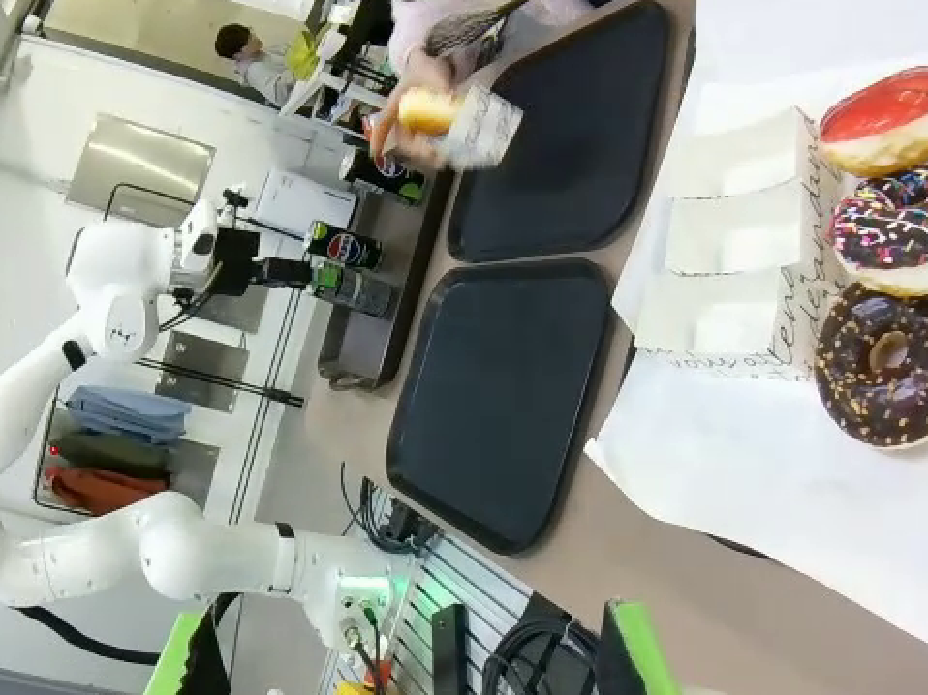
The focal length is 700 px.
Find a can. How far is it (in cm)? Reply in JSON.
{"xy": [330, 242], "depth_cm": 102.3}
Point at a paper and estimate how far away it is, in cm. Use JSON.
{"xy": [742, 461], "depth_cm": 38.8}
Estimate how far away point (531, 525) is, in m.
0.577
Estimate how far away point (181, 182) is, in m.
4.263
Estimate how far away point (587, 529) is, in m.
0.516
